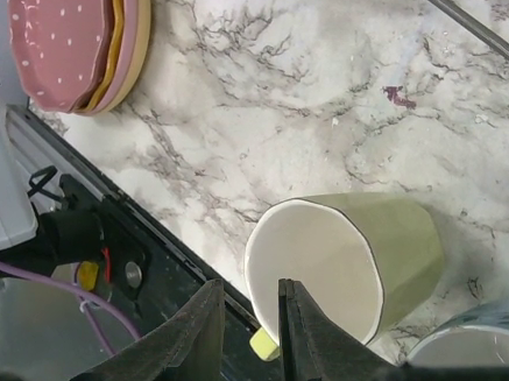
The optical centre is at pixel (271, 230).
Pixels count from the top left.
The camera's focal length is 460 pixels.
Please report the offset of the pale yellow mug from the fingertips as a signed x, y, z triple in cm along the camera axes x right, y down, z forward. (5.9, -0.3, 5.8)
